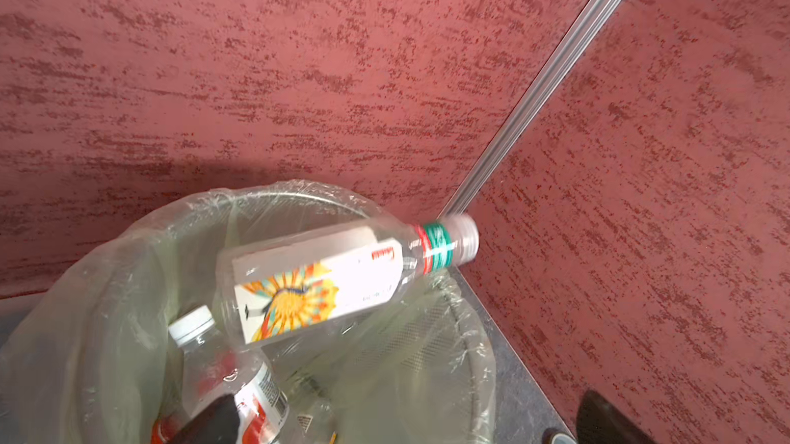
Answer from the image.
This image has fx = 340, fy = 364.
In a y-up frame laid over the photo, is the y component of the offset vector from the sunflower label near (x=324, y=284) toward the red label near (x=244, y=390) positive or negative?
negative
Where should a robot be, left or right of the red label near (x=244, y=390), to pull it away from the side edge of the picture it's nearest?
right
